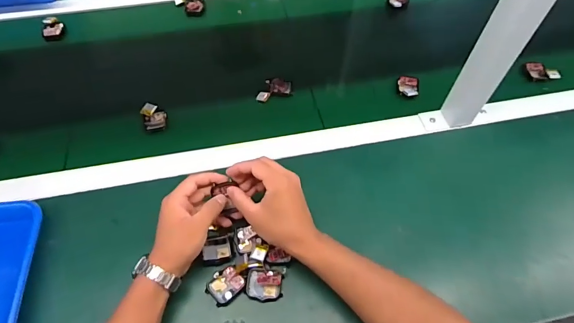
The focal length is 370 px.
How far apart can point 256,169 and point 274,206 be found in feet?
0.161

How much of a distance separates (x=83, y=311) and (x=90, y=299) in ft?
0.050

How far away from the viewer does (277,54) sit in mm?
846

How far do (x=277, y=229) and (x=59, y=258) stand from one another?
0.976 ft

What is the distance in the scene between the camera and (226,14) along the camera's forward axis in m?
0.798

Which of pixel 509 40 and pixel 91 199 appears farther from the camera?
pixel 91 199

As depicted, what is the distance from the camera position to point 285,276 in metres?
0.483

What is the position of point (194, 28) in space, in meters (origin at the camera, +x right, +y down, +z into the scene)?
(-0.200, -0.285, 0.805)

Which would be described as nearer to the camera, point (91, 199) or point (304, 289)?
point (304, 289)

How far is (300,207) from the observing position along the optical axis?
44.3cm

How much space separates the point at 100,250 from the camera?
1.728 feet

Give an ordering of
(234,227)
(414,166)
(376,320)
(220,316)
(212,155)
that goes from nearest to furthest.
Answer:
(376,320) → (220,316) → (234,227) → (414,166) → (212,155)

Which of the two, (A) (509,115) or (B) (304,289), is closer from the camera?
(B) (304,289)

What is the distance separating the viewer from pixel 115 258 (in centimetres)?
53.6

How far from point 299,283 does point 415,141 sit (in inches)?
11.07

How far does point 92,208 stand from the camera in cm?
52.8

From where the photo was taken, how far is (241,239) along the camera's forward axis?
50.0cm

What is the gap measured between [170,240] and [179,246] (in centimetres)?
1.3

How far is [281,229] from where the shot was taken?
43.5cm

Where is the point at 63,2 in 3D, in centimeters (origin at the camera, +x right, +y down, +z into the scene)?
(-46.0, -32.8, 77.2)

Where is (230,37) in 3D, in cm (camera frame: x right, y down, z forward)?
(-12.4, -27.3, 82.7)

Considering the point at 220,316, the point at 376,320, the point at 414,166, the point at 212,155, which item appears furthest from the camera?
the point at 212,155

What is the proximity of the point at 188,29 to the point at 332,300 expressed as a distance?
626 mm
